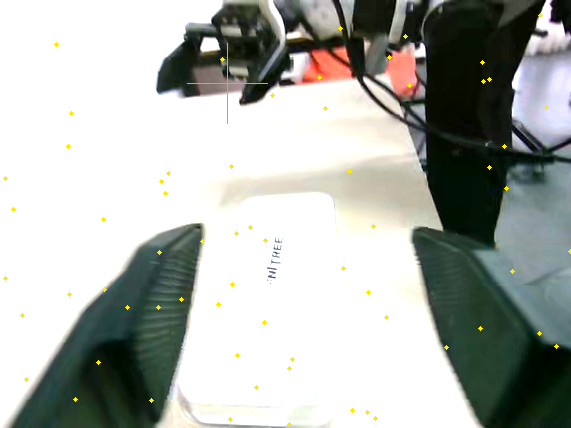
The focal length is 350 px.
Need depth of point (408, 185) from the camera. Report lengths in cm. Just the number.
34.9
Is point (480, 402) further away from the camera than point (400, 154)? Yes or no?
no
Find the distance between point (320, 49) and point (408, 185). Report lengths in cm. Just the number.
15.8
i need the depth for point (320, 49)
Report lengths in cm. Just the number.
33.2
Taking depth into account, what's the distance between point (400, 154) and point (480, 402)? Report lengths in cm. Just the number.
38.4
